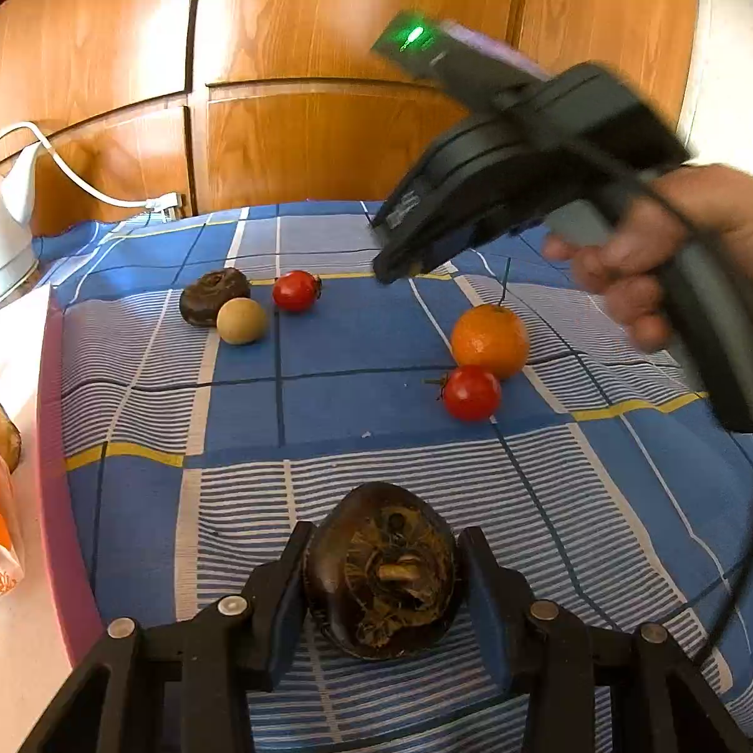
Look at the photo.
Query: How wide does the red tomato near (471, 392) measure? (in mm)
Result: Approximately 27 millimetres.
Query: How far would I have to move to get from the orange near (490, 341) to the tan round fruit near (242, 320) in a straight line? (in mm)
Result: Roughly 125 millimetres.
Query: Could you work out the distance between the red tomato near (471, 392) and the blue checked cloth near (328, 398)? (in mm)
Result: Just about 64 millimetres.
